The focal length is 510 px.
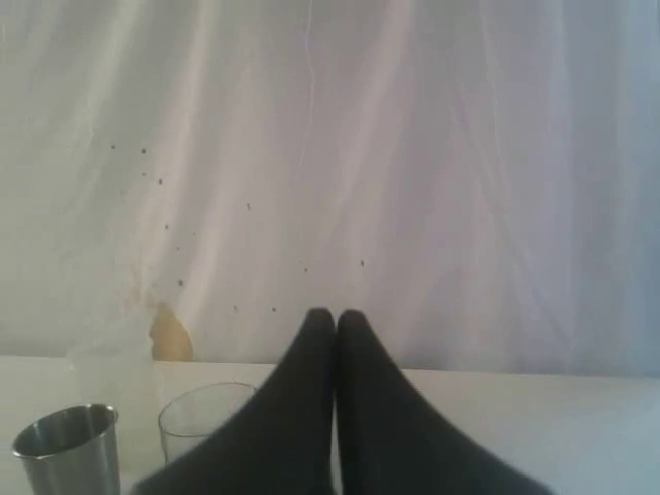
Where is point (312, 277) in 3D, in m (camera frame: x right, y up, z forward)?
(-0.026, -0.086, 0.840)

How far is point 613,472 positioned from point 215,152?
0.703 m

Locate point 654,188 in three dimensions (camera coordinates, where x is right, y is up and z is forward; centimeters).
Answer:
(43.1, 5.0, 68.0)

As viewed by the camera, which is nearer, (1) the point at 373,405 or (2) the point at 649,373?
(1) the point at 373,405

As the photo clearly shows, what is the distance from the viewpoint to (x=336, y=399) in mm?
96

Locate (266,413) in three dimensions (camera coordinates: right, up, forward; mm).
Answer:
(-9, -27, 74)

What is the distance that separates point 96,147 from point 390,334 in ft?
2.034

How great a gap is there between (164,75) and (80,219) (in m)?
0.319

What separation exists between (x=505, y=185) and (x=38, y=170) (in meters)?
0.834

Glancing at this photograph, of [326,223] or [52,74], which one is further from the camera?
[52,74]

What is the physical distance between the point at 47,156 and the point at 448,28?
744 mm

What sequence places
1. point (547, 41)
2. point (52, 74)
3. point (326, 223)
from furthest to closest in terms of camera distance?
point (52, 74) → point (326, 223) → point (547, 41)

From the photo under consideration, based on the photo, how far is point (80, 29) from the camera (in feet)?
2.954

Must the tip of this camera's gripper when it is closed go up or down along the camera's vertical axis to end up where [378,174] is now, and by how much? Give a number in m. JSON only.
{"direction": "up", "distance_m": 0.113}

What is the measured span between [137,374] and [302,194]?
0.359 m

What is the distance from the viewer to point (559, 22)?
0.691 meters

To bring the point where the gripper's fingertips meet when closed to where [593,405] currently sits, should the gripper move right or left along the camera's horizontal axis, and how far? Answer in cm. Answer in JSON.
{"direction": "right", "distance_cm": 33.0}

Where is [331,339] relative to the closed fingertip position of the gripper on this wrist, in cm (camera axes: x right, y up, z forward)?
(-0.1, 1.1, -2.1)

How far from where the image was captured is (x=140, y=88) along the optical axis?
0.888 metres

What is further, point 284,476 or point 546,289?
point 546,289

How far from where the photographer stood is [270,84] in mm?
819

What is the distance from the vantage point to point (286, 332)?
866 mm

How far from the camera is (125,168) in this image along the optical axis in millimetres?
925

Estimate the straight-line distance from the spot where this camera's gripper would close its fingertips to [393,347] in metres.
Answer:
0.716

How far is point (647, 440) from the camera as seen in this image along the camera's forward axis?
0.563 m

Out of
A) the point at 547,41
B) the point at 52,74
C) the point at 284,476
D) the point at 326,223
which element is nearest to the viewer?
the point at 284,476

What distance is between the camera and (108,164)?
932mm
